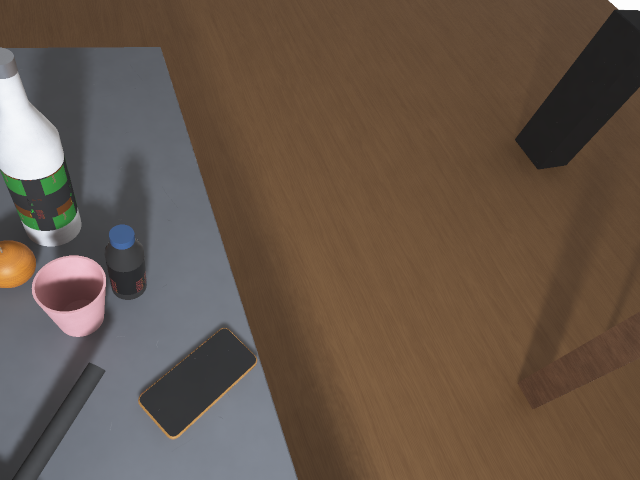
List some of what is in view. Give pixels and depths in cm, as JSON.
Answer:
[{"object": "phone", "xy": [197, 383], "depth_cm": 64.7}]

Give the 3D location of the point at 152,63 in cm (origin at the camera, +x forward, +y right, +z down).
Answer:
(100.4, -35.1, -37.0)

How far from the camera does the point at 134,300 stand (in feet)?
2.30

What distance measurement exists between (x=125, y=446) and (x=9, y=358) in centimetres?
19.1

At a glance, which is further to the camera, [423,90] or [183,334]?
[423,90]

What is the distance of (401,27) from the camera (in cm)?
316.0

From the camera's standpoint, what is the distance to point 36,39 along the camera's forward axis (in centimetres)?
226.3

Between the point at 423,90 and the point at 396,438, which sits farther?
the point at 423,90

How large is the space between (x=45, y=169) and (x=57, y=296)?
0.17m

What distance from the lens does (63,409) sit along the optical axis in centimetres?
53.9

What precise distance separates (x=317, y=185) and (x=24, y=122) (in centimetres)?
165.0

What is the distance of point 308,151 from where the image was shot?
2277 millimetres

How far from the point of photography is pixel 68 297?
66.1cm

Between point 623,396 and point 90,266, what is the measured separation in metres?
2.07

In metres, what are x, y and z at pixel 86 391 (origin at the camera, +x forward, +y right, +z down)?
(0.554, -0.270, 0.175)

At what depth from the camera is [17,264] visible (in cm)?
63.5

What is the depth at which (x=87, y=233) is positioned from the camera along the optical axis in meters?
0.74

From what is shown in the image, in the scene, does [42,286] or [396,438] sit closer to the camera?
[42,286]
